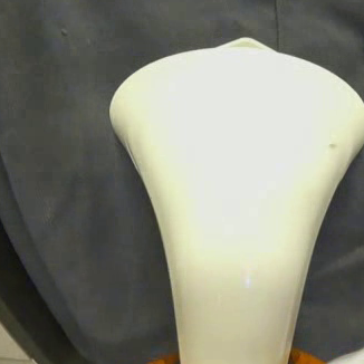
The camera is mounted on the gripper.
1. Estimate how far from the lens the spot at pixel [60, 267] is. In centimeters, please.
18.5 cm
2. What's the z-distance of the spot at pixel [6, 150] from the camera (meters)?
0.162 m
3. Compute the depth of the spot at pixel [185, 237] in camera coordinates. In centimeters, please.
12.2 cm
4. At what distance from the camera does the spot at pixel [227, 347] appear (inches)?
4.2 in
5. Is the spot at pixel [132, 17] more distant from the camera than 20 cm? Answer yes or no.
no
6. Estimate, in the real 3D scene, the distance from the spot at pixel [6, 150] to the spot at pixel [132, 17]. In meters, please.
0.091 m
